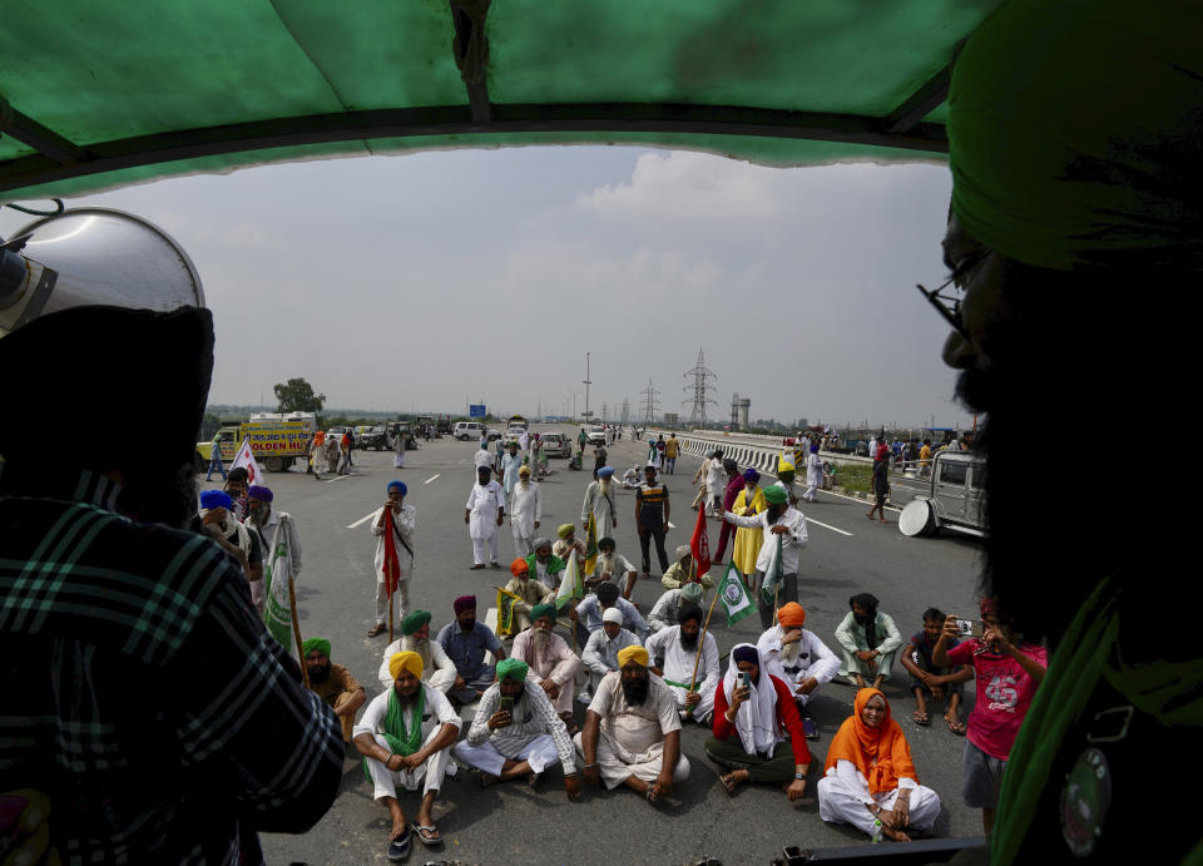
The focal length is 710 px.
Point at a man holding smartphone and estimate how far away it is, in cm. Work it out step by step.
Location: (994, 699)
Edge pixels: (986, 832), (994, 602)
Size in the image = sqrt((994 - 986)**2 + (832 - 602)**2) = 230 px
Actual size ~ 118.5 cm
Distance = focal length * actual size / size in the image = 710 * 118.5 / 230 = 365.8 cm
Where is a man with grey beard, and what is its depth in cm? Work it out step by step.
Location: (633, 731)
Edge pixels: (623, 649), (649, 802)
Size in the image = sqrt((649 - 623)**2 + (802 - 649)**2) = 155 px
Actual size ~ 94.3 cm
Distance = focal length * actual size / size in the image = 710 * 94.3 / 155 = 432.0 cm
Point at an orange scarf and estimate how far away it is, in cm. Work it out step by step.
Location: (872, 747)
Edge pixels: (852, 704), (897, 786)
Size in the image = sqrt((897 - 852)**2 + (786 - 704)**2) = 94 px
Actual size ~ 52.7 cm
Distance = focal length * actual size / size in the image = 710 * 52.7 / 94 = 398.1 cm
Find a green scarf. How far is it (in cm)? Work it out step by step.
Location: (401, 727)
Edge pixels: (370, 781), (421, 686)
Size in the image = sqrt((421 - 370)**2 + (781 - 686)**2) = 108 px
Actual size ~ 62.9 cm
Distance = focal length * actual size / size in the image = 710 * 62.9 / 108 = 413.5 cm
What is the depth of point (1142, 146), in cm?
111.8
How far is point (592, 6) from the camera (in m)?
1.65
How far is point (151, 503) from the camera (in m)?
1.49
